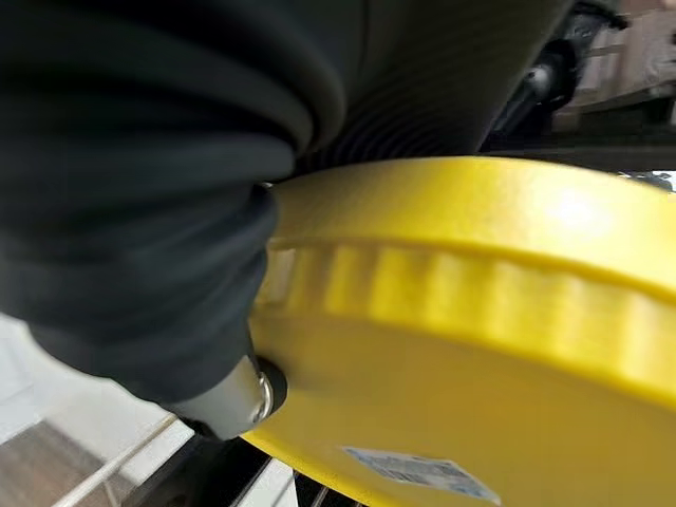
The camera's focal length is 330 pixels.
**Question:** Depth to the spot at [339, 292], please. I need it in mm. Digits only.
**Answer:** 78

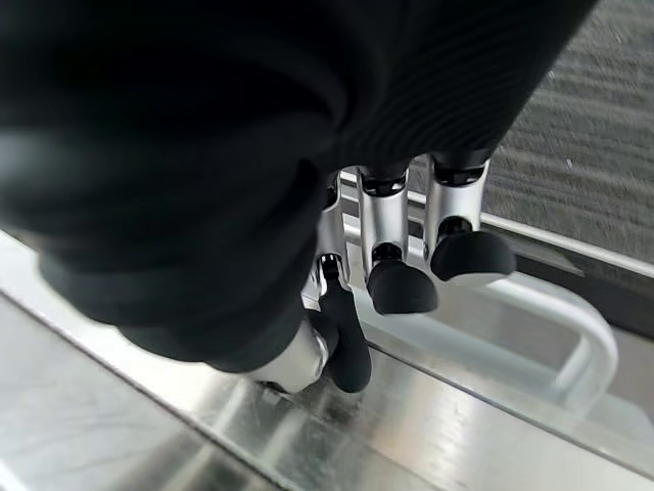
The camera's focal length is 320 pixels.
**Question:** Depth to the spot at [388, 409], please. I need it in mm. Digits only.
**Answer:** 143

